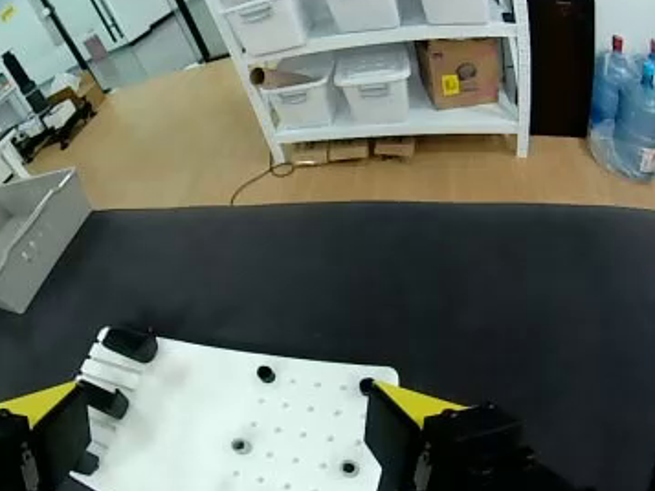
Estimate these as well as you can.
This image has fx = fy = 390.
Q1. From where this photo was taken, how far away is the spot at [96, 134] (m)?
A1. 2.871

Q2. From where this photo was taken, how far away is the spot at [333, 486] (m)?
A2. 0.221

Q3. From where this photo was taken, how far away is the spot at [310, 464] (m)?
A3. 0.235

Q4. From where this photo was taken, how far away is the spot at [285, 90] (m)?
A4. 1.538

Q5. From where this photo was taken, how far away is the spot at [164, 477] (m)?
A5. 0.239

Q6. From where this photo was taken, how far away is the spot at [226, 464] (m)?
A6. 0.242

